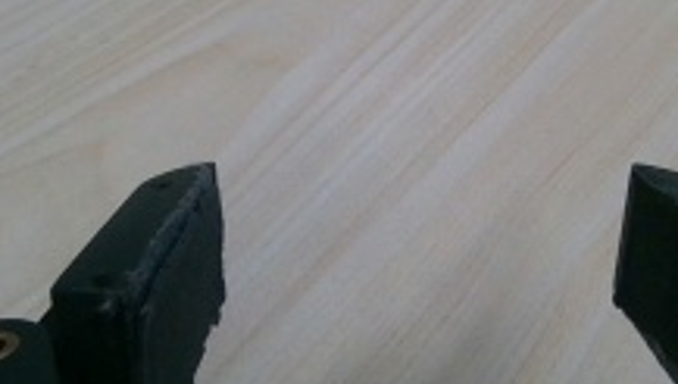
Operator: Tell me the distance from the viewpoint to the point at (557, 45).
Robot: 198mm
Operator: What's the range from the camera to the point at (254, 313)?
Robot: 148mm
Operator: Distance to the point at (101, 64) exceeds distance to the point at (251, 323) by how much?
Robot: 38mm
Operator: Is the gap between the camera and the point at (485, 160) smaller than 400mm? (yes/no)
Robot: yes
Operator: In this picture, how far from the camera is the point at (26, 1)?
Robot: 196mm
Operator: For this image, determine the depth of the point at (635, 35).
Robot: 202mm
